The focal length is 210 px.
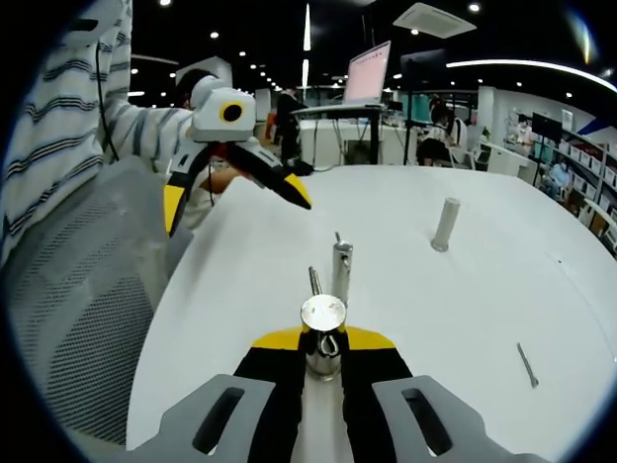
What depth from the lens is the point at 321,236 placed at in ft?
0.86

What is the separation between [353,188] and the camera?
0.40 metres

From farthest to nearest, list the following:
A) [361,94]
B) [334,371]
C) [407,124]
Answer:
[407,124], [361,94], [334,371]

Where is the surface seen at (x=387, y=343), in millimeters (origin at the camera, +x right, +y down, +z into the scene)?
(37, 53, 84)

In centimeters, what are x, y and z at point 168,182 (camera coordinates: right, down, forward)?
(-13.2, -4.6, 16.2)

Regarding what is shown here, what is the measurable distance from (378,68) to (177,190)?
2.236ft

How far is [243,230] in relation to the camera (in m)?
0.29

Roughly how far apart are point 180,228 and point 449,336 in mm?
356

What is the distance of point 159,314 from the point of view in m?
0.16

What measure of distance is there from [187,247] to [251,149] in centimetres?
16.8

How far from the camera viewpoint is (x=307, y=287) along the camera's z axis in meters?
0.19

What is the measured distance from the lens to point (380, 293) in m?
0.18

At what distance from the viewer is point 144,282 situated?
19.5 centimetres

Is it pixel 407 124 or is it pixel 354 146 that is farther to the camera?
pixel 354 146

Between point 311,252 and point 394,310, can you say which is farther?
point 311,252

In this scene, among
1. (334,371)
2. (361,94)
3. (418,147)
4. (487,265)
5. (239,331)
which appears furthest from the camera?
(418,147)

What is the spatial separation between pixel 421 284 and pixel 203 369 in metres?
0.21

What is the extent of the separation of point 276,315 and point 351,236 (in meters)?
0.14

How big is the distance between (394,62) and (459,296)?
205.08 inches

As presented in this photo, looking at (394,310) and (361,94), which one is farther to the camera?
(361,94)

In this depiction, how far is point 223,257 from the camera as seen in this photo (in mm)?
239

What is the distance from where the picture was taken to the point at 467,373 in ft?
0.31

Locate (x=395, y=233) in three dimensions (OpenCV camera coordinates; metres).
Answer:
(0.114, 0.003, 0.260)
